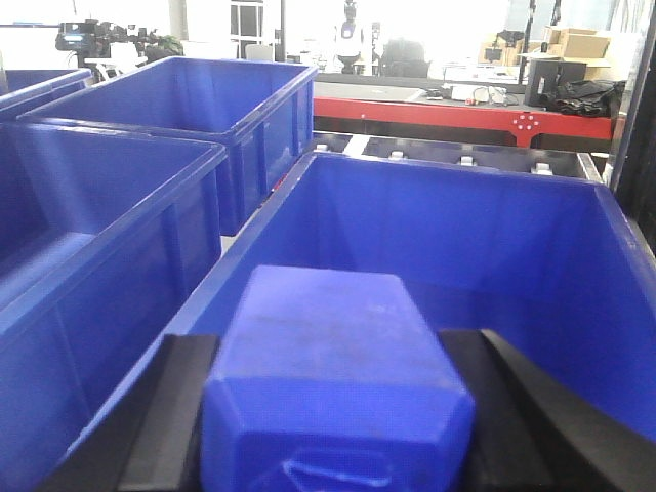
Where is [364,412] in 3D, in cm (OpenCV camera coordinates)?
(0.5, 2.6, 7.2)

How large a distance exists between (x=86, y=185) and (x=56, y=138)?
0.240ft

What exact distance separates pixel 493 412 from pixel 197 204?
0.54 m

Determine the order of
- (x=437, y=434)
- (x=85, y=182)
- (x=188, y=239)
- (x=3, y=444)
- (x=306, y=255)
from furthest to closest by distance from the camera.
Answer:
1. (x=85, y=182)
2. (x=306, y=255)
3. (x=188, y=239)
4. (x=3, y=444)
5. (x=437, y=434)

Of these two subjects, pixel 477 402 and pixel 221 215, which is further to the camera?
pixel 221 215

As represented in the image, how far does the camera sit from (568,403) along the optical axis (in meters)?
0.08

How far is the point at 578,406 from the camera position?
0.265 ft

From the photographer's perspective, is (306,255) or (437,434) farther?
(306,255)

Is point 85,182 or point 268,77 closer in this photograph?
point 85,182

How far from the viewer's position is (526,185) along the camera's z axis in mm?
611

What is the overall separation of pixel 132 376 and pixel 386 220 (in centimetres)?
44.5

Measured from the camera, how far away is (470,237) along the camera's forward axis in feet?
2.15

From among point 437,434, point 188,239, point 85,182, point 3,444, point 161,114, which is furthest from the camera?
point 161,114

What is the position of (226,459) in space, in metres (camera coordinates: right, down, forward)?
(-0.014, 0.031, 0.069)

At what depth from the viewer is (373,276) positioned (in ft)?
0.38

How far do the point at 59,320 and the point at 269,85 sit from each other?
804 millimetres

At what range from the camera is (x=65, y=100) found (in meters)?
0.79

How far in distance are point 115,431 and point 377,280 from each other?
0.197ft

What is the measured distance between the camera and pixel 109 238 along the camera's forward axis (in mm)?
427

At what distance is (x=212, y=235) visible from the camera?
25.12 inches

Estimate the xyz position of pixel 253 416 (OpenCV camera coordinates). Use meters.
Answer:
(-0.010, 0.026, 0.070)

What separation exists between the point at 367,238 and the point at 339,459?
2.057ft

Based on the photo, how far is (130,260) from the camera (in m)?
0.48
